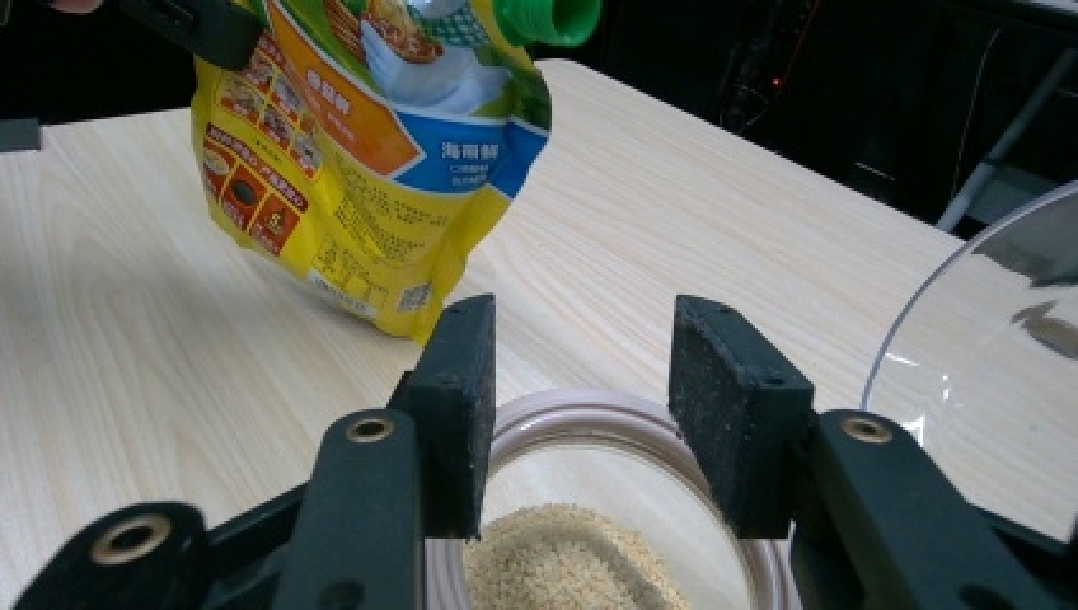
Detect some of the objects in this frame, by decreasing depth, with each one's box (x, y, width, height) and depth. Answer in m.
1. clear plastic jar: [427, 389, 371, 221], 0.237 m
2. beige granules: [465, 503, 224, 107], 0.140 m

